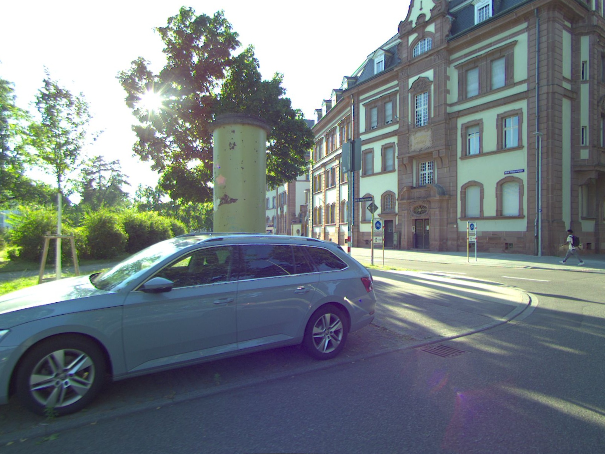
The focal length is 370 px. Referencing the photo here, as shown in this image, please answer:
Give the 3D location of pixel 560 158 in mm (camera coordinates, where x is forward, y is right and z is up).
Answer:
(24548, 16429, 4196)

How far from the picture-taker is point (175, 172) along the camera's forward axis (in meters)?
15.3

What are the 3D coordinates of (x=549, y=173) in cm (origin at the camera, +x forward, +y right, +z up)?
(2349, 1506, 315)

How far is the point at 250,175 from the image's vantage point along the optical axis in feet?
30.4

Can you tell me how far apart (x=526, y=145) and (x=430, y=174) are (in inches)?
286

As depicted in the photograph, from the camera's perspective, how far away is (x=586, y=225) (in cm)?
2682

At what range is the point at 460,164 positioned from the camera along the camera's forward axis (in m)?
28.2

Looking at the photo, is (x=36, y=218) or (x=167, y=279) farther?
(x=36, y=218)

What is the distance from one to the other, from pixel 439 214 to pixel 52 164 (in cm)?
2612

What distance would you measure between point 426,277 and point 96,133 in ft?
33.9

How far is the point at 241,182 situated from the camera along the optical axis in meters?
9.11

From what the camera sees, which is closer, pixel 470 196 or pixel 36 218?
pixel 36 218

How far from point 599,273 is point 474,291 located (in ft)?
26.3

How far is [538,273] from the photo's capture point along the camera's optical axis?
13.7 metres

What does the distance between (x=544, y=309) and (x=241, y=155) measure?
23.8ft

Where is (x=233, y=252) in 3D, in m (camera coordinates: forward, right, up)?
(4.02, -0.76, -0.26)

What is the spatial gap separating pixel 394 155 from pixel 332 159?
13.0 m

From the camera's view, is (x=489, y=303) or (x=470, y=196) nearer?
(x=489, y=303)

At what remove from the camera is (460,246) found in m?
28.1

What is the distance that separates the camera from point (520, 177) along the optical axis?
24.7 m

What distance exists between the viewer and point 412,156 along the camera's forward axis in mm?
31768

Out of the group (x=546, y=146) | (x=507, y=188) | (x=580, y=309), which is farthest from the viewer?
(x=507, y=188)

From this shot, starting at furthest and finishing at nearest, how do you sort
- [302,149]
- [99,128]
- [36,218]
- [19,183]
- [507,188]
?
1. [19,183]
2. [507,188]
3. [302,149]
4. [36,218]
5. [99,128]
